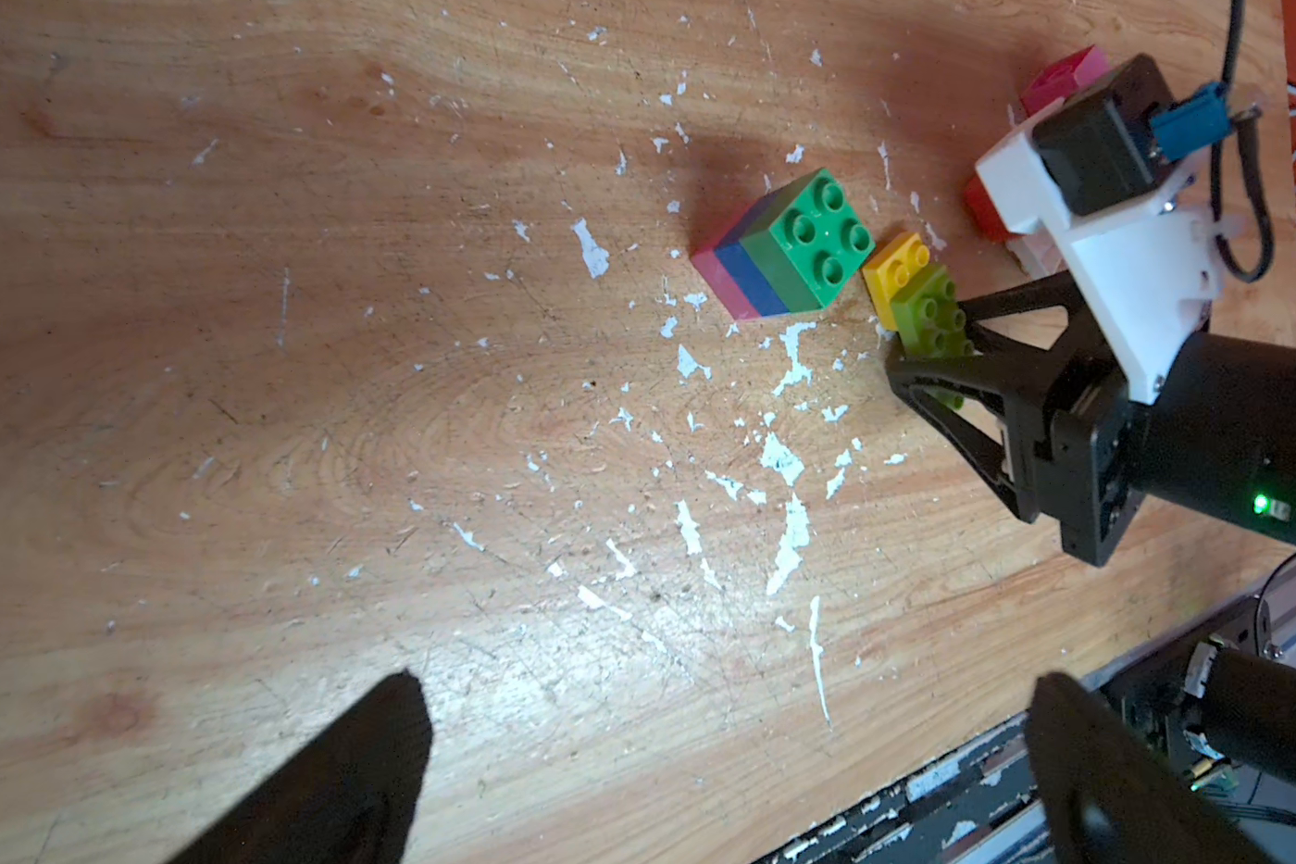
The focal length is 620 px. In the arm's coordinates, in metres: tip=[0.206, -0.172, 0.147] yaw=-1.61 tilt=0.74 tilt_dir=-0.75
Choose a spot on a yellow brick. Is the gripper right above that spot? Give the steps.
Yellow brick: at (890, 270)
Where the gripper would land: (525, 538)
Error right in the picture ≈ 0.152 m
Error up in the picture ≈ 0.095 m
Picture right, in the arm's axes = (cos(yaw), sin(yaw)) = (cos(-1.61), sin(-1.61)) = (-0.039, -0.999)
Picture up, in the arm's axes = (-sin(yaw), cos(yaw)) = (0.999, -0.039)
Move = error right * picture right + error up * picture up = 0.152 * (-0.039, -0.999) + 0.095 * (0.999, -0.039) = (0.089, -0.156) m
New position = tip + move = (0.206, -0.172) + (0.089, -0.156) = (0.295, -0.328) m
Distance to move = sqrt(0.089^2 + (-0.156)^2) = 0.180 m
Lined up (within 0.02 m)? 0.180 >= 0.02, so no
